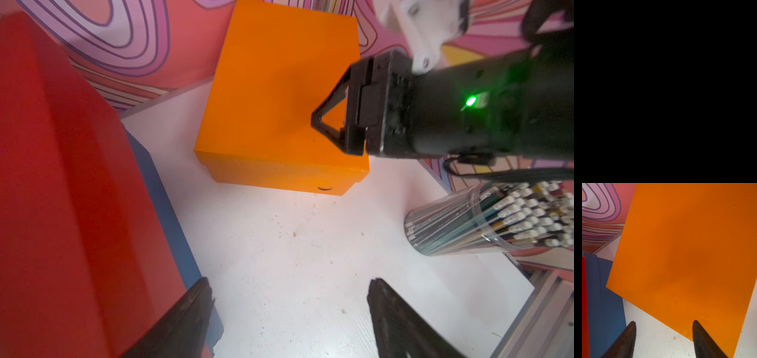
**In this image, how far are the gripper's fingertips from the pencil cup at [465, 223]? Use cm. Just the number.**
29.2

